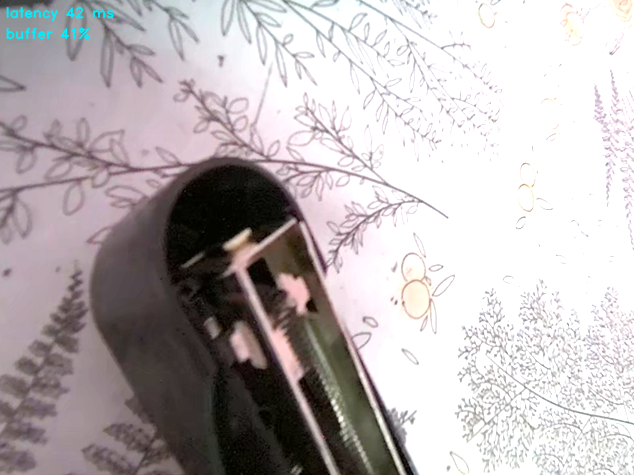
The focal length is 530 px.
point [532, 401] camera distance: 16.2 centimetres
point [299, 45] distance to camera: 12.5 centimetres
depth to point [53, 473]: 9.4 centimetres
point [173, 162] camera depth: 10.8 centimetres
